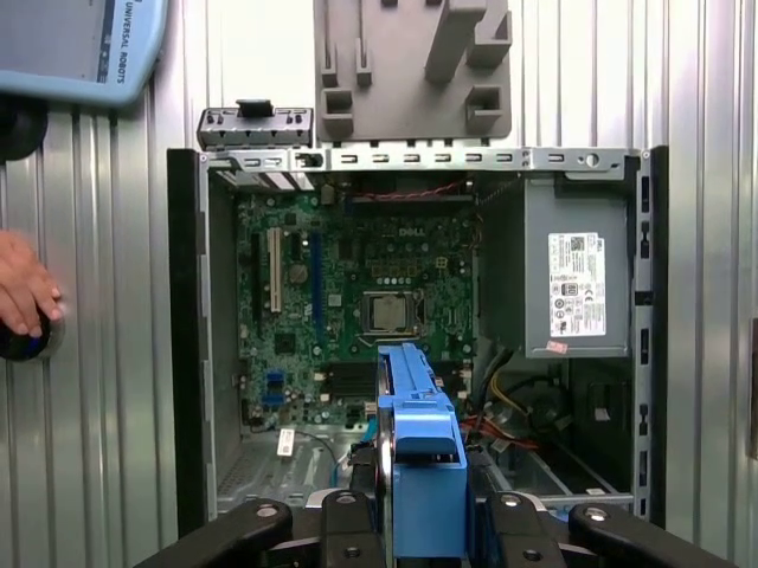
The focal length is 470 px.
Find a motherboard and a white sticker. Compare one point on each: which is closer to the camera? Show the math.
Motherboard: at (344, 275), depth ≈ 49.2 cm
White sticker: at (577, 253), depth ≈ 35.0 cm
Compare the depths: 35.0 < 49.2
Closer to the camera: white sticker
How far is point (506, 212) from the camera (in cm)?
39.6
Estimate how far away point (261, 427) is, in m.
0.49
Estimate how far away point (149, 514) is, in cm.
50.9
